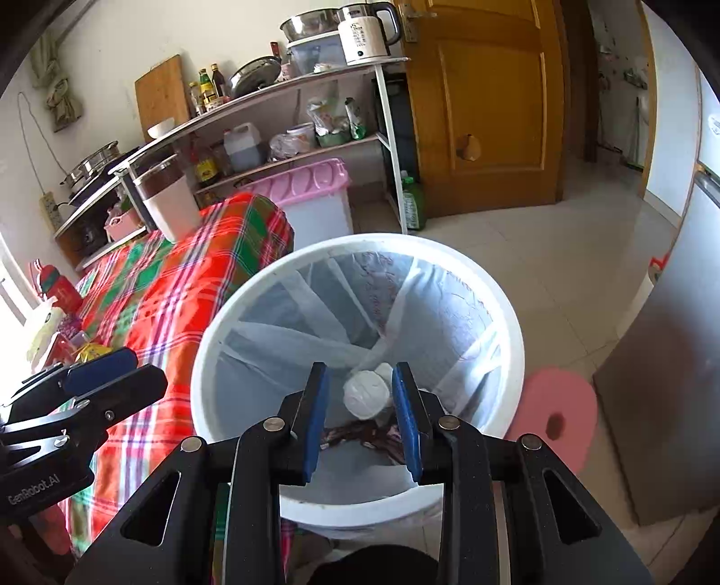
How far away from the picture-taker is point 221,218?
0.392 meters

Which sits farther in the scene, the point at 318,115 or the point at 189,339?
the point at 318,115

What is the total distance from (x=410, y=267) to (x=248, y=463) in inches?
8.79

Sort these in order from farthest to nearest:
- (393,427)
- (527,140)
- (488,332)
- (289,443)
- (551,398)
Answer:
(527,140), (551,398), (393,427), (488,332), (289,443)

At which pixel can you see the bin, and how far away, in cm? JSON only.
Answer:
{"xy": [512, 324], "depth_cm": 15.8}

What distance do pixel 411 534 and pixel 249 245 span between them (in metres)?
0.627

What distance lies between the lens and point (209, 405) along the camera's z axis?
166mm

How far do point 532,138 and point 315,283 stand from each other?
49.28 inches

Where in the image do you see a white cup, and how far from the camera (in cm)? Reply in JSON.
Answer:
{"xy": [365, 396], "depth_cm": 25.4}

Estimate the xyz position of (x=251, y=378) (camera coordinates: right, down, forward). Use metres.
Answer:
(-0.094, 0.067, 0.228)

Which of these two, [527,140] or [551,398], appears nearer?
[551,398]

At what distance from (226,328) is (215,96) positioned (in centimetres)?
127.4

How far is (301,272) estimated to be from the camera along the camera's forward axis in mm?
268

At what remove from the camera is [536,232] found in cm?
100.2

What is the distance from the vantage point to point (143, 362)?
0.682ft

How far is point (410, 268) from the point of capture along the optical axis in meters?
0.255

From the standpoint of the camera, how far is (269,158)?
1.078 m

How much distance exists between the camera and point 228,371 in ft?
0.677

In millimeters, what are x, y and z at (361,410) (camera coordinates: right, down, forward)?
(4, 102, 251)
